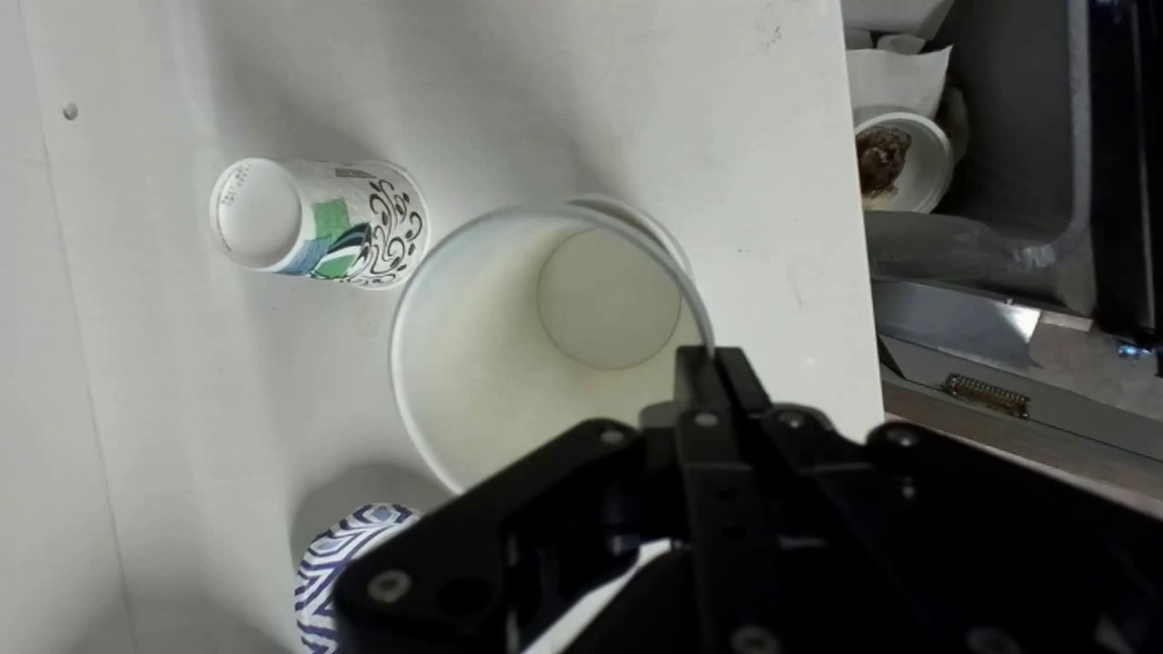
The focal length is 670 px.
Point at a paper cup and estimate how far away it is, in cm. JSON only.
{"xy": [313, 219], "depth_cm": 35.3}
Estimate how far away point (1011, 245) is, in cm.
65.6
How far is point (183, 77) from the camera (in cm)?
48.6
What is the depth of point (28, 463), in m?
0.486
